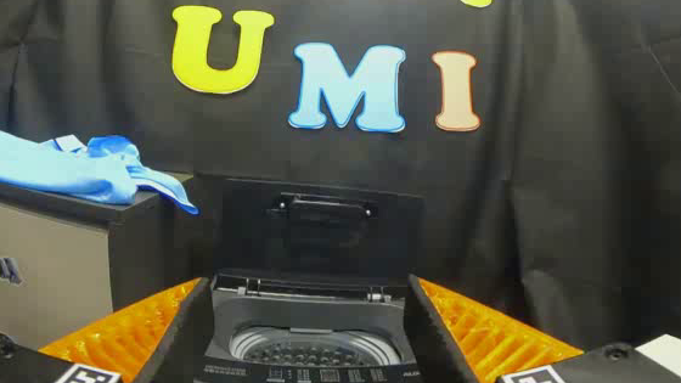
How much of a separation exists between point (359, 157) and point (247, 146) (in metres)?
0.344

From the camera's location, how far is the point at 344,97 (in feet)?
3.840

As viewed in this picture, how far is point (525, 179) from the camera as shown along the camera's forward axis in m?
1.181

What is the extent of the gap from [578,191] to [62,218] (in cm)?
118.3

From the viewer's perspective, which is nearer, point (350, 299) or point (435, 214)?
point (350, 299)

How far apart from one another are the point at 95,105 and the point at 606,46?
1.517 m

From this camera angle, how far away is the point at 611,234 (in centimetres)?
88.7

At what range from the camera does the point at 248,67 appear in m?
1.123

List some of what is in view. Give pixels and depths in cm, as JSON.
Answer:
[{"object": "crumpled light-blue cloth garment", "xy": [50, 162], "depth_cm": 38.6}, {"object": "grey cabinet", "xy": [18, 258], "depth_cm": 34.9}]

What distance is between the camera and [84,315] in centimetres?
37.5

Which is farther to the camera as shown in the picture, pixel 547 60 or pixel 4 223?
pixel 547 60

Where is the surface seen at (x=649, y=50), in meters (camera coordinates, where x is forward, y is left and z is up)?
(0.696, -0.805, 0.348)

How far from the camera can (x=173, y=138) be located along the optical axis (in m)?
1.100

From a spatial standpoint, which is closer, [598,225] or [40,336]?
[40,336]

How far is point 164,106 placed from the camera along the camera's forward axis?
1.077 metres

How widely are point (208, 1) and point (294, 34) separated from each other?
316 millimetres

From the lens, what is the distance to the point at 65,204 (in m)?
0.348

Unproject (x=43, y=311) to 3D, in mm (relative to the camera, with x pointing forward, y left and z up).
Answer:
(369, 367, -205)
